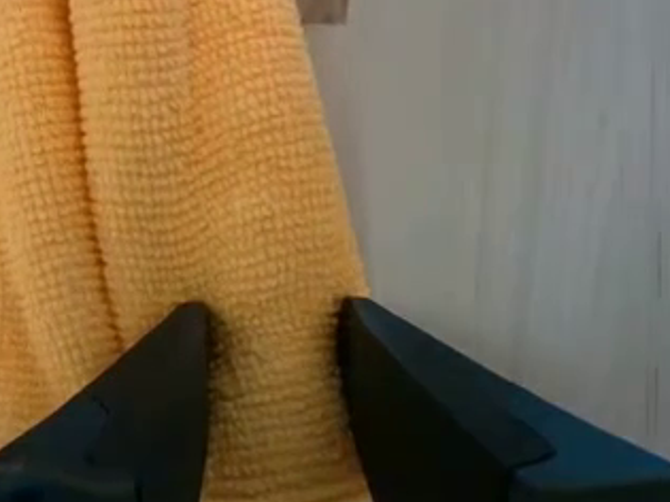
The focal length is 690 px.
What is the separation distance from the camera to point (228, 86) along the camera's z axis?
4.44 inches

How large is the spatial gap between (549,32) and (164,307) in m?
0.075

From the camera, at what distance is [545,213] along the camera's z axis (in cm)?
11.2

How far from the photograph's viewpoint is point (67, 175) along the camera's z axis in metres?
0.114

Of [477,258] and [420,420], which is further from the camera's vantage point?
[477,258]

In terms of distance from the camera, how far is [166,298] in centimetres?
11.2

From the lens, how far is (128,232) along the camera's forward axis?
0.365 ft

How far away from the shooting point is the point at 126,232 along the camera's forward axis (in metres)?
0.111

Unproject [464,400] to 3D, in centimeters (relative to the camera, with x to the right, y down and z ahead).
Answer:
(1.3, 1.5, 7.6)

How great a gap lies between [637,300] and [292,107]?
5.9cm

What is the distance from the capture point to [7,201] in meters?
0.115

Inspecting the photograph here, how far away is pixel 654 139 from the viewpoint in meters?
0.112

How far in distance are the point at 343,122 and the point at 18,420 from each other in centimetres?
7.6

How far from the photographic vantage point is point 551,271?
11.1 cm

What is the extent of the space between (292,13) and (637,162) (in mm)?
58

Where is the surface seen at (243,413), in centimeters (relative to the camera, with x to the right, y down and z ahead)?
(-1.5, 2.6, 10.9)

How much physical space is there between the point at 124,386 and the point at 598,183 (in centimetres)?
7.7

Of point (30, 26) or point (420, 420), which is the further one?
point (30, 26)

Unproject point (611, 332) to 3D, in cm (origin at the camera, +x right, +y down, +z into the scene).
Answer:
(3.9, 1.2, 11.0)

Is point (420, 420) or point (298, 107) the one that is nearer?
point (420, 420)

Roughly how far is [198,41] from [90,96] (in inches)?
0.83
